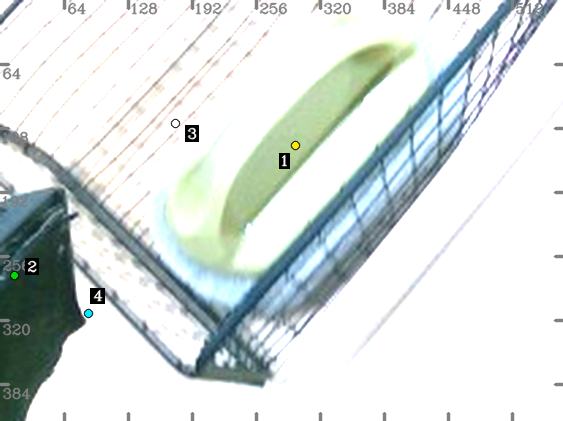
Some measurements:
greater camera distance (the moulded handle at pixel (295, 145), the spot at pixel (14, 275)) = The moulded handle at pixel (295, 145).
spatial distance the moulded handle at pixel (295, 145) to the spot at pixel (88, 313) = 0.119 metres.
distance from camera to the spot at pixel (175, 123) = 0.267 metres.
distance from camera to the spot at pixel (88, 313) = 0.248 metres.
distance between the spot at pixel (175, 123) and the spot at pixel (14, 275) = 0.199 metres.
